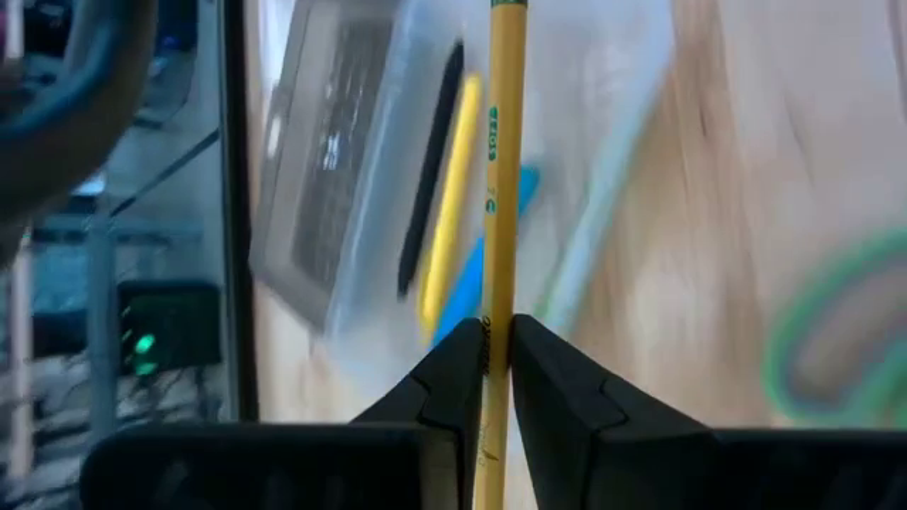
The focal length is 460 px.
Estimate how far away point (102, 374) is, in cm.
239.6
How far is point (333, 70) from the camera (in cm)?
33.3
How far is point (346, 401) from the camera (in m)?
0.331
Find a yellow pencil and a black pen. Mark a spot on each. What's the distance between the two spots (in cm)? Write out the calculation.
Yellow pencil: at (442, 255), depth: about 24.1 cm
Black pen: at (445, 106), depth: about 24.4 cm
Offset across the image: about 7.9 cm
Depth offset = 24.4 - 24.1 = 0.3 cm
Total distance = sqrt(offset across the image^2 + depth offset^2) = sqrt(7.9^2 + 0.3^2) = 7.9 cm
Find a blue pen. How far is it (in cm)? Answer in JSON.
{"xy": [461, 306], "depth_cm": 23.3}
